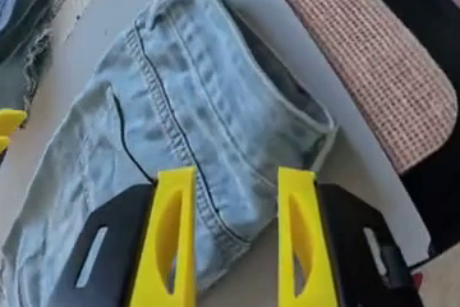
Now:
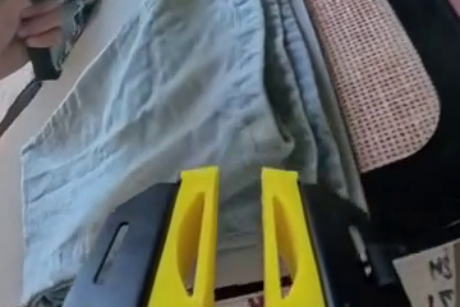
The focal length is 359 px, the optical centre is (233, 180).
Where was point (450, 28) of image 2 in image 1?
[444, 11]
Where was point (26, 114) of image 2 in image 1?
out of view
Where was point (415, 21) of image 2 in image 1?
[410, 10]
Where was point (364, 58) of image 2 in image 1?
[370, 57]
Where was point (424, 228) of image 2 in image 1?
out of view
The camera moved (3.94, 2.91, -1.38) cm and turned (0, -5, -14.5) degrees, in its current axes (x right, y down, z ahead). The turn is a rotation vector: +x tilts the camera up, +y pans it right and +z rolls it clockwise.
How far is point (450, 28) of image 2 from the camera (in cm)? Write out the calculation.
Match in image 1: (444, 11)
Lens distortion: too large to triangulate
Depth ≈ 20.7 cm
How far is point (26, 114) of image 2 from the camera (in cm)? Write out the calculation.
Match in image 1: out of view, so can't triangulate
Depth ≈ 68.6 cm
